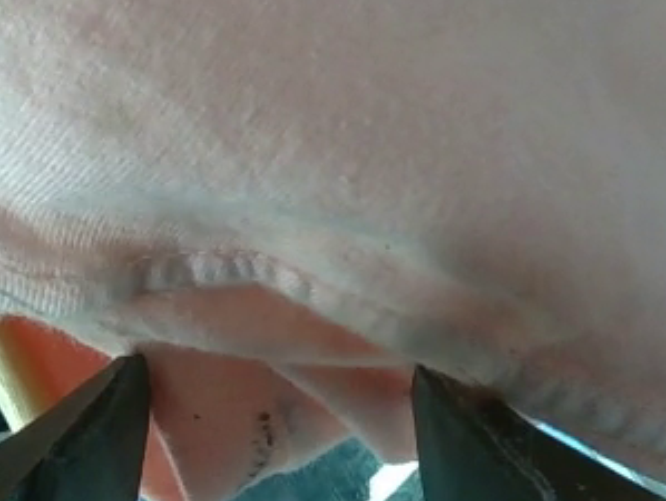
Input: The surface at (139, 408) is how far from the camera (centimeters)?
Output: 13.2 cm.
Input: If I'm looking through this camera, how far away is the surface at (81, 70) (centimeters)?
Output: 9.4 cm.
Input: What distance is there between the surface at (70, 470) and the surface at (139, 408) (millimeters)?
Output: 39 mm.
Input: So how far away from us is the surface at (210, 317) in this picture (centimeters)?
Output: 12.0 cm.
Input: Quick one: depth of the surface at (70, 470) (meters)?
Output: 0.093 m.
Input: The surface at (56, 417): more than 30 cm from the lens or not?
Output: No.
